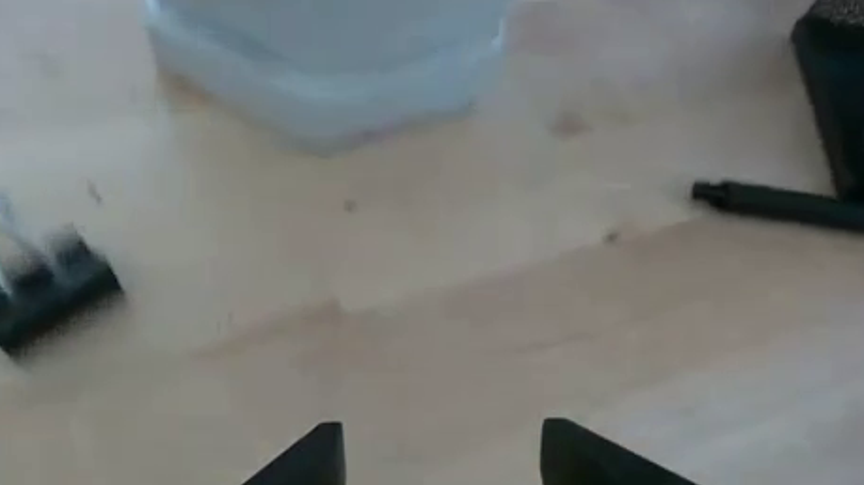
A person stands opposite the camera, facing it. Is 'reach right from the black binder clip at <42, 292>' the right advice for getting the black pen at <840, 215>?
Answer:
no
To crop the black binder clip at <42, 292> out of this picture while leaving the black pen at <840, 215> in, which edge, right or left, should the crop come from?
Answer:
left
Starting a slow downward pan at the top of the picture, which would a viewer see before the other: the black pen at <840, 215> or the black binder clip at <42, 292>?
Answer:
the black pen
